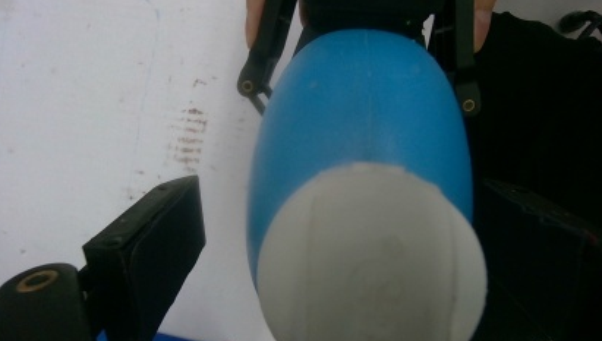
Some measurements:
**Question:** Work out how far the white cap near 369,258 is from the camera's viewpoint. No need to be exact. Don't use digits.
**Answer:** Sixty-three millimetres

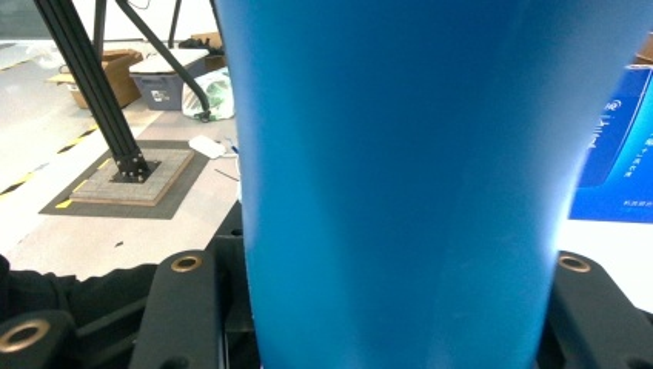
**Question:** Work out how far the blue wall near 401,177 is from the camera's viewpoint. No need to be exact. Don't use digits.
**Answer:** Forty-one millimetres

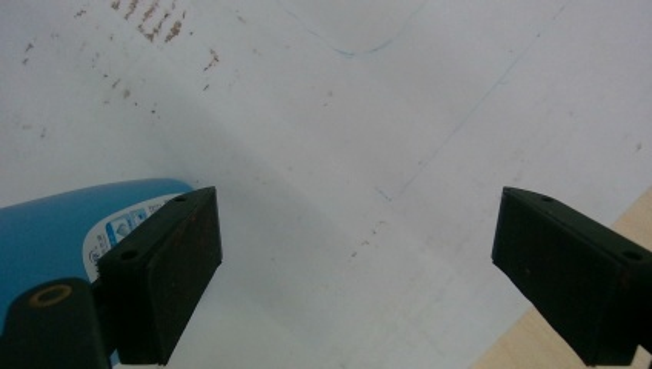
**Question:** Work out how far the bottle near 68,216 is from the camera's viewpoint. No need to be exact. Don't use digits.
**Answer:** One hundred twenty-seven millimetres

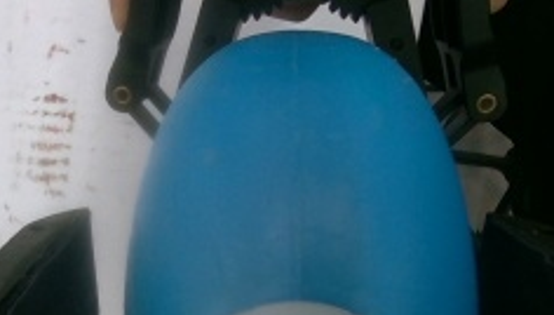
**Question:** Work out how far the point at 104,57 is from the camera's viewpoint. No need to be exact. Don't use digits.
**Answer:** Three hundred fifty-one millimetres

